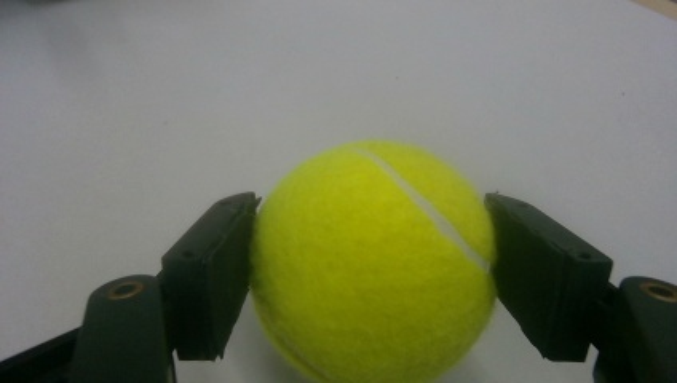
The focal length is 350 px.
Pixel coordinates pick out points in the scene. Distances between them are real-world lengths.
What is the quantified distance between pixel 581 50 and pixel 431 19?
105 millimetres

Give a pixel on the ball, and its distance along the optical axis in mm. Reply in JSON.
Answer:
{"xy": [372, 264], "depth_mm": 66}

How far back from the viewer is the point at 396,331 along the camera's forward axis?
0.213 ft

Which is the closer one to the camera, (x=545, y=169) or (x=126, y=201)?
(x=126, y=201)

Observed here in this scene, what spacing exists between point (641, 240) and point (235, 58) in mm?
234

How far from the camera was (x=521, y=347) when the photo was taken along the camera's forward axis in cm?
12.7

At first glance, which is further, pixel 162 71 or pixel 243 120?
pixel 162 71

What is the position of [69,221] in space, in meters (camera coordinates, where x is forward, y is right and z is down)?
(0.147, -0.115, 0.013)

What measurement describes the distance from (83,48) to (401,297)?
0.825 feet

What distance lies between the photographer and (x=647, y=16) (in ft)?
0.883

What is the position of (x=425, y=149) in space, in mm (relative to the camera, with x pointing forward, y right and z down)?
(180, 45, -22)

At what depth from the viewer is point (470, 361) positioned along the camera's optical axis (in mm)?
123

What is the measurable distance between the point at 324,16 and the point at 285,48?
0.159 feet

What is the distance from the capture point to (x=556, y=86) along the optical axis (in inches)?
8.43

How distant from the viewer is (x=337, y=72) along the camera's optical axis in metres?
0.212

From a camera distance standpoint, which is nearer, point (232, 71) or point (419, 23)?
point (232, 71)

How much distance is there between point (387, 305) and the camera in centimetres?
6.5

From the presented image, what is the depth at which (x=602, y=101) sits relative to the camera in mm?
208
